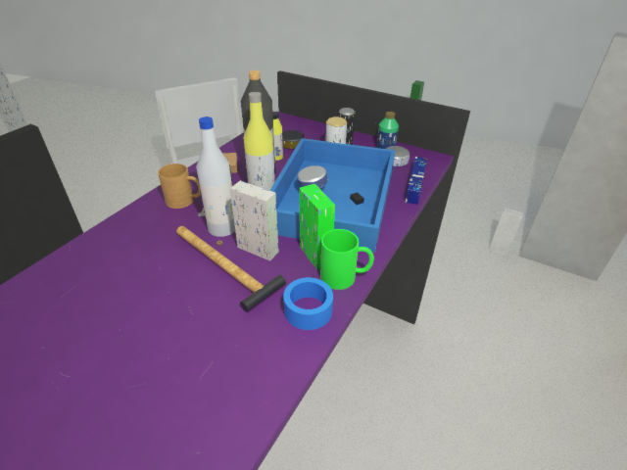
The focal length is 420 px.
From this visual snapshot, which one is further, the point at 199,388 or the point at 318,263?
the point at 318,263

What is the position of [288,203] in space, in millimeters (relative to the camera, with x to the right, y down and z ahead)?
(-71, -90, 1197)

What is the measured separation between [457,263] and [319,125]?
4.063 ft

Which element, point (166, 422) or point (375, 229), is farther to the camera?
point (375, 229)

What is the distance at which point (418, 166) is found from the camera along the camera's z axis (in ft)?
4.201

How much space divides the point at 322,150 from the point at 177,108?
1.127 m

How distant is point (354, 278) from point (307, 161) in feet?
1.835

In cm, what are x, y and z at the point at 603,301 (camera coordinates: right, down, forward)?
(149.2, 34.0, 216.4)

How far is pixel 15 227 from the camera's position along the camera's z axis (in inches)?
79.91

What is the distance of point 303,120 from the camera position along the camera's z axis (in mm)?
1629

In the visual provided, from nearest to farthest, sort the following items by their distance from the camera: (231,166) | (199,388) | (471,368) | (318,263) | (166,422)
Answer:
(166,422)
(199,388)
(318,263)
(231,166)
(471,368)

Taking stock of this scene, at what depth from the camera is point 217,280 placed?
0.962m

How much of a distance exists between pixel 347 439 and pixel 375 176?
1.004m

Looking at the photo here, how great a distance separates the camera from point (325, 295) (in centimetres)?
88.2

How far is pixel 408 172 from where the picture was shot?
1.340m

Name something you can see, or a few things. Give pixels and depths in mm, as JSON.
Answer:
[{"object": "bottle", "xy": [387, 131], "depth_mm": 1378}, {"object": "hammer", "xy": [235, 271], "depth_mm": 951}]

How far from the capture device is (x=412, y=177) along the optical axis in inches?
48.50

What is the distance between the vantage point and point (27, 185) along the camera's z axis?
2.018 metres
